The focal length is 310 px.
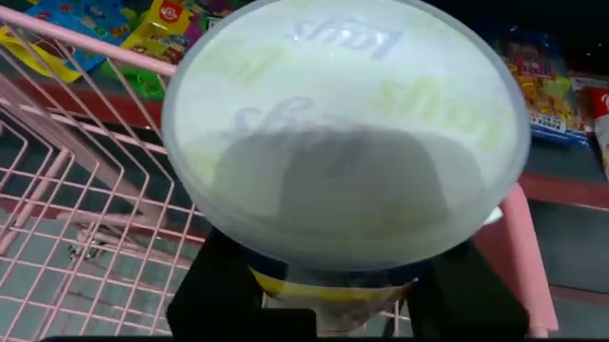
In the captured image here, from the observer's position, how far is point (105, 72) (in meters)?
0.417

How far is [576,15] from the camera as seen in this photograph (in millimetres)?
530

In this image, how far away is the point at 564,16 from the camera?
0.533 m

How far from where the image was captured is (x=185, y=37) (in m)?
0.448

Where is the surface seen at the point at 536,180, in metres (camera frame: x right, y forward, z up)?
(0.331, 0.438, -0.007)

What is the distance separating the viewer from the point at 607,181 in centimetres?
44.7

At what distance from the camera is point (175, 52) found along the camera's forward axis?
0.434m

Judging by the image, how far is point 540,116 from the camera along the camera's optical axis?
0.445 meters

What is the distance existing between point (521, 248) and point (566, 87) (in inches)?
19.33

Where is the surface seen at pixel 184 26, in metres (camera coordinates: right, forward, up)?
(-0.178, 0.457, 0.222)

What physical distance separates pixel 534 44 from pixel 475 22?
10.4 cm

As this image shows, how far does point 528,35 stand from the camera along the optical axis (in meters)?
0.535

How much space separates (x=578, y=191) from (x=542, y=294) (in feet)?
1.413

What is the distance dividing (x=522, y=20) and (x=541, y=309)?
0.594 meters

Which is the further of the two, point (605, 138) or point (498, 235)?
point (605, 138)

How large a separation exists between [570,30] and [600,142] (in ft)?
0.740

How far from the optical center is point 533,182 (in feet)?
1.449

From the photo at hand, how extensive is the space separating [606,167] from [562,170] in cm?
7.1

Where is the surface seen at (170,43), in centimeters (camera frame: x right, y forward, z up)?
(-19.1, 44.2, 19.0)
